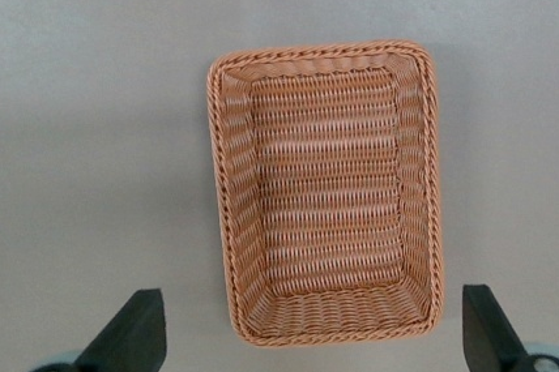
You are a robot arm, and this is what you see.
- Tell me the actual length of the reddish-brown wicker basket at 325,129.
- 33.7 centimetres
- Width of the reddish-brown wicker basket at 325,129 please.
- 24.0 centimetres
- Checking: how far is the reddish-brown wicker basket at 325,129 from my camera right now?
- 60.5 centimetres
